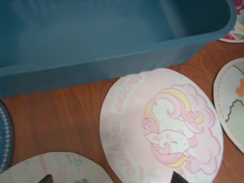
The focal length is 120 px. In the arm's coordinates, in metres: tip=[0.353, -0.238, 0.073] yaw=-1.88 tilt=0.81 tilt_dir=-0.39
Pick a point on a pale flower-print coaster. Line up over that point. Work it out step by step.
Pale flower-print coaster: at (74, 166)
Going straight down, the gripper lands at: (109, 167)
Error right in the image ≈ -0.044 m
Error up in the image ≈ 0.003 m
Image right, in the arm's axes = (cos(yaw), sin(yaw)) = (cos(-1.88), sin(-1.88)) = (-0.304, -0.953)
Image up, in the arm's axes = (-sin(yaw), cos(yaw)) = (0.953, -0.304)
Move = error right * image right + error up * image up = -0.044 * (-0.304, -0.953) + 0.003 * (0.953, -0.304) = (0.016, 0.041) m
New position = tip + move = (0.353, -0.238) + (0.016, 0.041) = (0.369, -0.197) m
Distance to move = sqrt(0.016^2 + 0.041^2) = 0.044 m
Lined up to begin with (within 0.02 m)? 0.044 >= 0.02, so no
